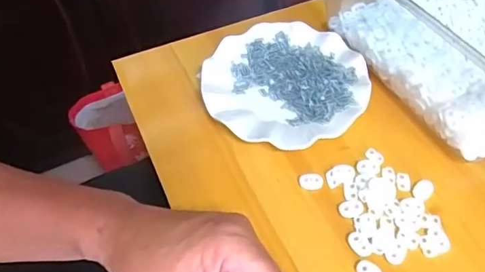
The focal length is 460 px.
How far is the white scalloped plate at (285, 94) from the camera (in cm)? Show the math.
Opposite edges: (200, 85), (371, 85)
True size ~ 19.6 cm
Apparent size = 371 - 200 = 171 px
Depth = focal length * true size / apparent size = 460 * 19.6 / 171 = 52.7 cm
